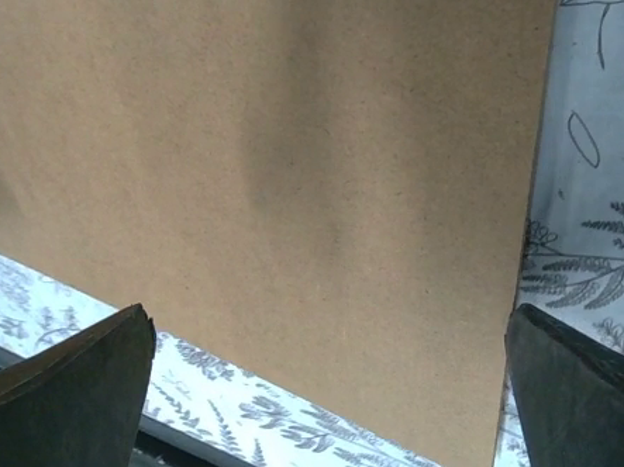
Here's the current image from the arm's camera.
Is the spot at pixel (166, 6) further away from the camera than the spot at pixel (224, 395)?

nope

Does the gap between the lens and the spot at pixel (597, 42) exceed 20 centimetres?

nope

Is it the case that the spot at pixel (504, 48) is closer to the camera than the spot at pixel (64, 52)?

yep

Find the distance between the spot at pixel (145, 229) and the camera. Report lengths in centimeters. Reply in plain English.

The spot at pixel (145, 229) appears at a camera distance of 23.8 centimetres.

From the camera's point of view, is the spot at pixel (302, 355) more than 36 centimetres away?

nope

